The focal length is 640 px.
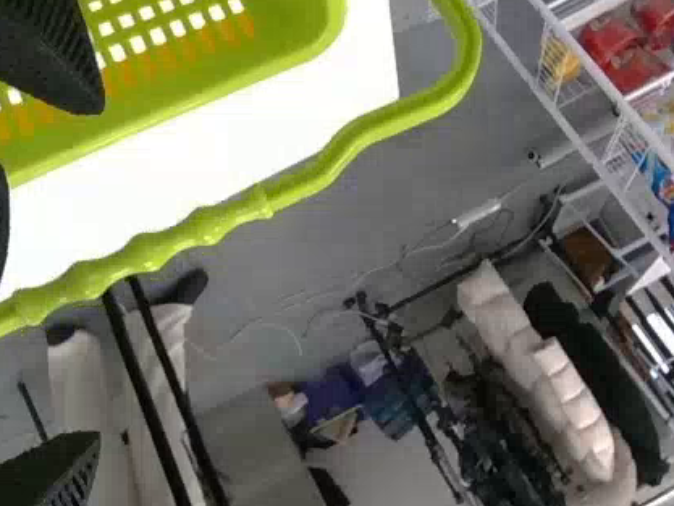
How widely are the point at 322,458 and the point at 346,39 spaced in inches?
174.32

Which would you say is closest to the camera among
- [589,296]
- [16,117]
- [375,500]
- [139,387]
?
[16,117]

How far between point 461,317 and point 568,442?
0.834m

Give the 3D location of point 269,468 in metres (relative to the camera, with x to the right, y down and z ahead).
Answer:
(-0.387, 1.230, 3.602)

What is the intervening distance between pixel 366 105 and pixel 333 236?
189.0 cm

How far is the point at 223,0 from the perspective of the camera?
366mm

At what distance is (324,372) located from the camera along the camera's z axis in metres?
4.019

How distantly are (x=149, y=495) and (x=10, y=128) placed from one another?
6.311ft

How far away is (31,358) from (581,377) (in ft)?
7.899

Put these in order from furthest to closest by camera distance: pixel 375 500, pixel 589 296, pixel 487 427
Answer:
pixel 375 500, pixel 589 296, pixel 487 427

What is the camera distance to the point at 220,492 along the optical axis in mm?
1845

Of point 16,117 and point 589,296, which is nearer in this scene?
point 16,117

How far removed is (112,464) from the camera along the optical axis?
6.946 feet

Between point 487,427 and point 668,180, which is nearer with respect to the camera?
point 668,180

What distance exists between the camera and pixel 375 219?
2710 millimetres

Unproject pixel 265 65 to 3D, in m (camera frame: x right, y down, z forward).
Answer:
(-0.039, -0.103, 0.354)

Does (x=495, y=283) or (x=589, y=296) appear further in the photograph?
(x=589, y=296)

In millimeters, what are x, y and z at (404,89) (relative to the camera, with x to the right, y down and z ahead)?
(224, -536, 2098)

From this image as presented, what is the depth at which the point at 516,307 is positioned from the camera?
10.259 ft

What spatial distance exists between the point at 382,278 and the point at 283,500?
1400 mm

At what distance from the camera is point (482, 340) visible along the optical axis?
3.342 m

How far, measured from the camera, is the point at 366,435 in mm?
4748

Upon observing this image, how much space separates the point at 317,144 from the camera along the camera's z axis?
0.818 meters
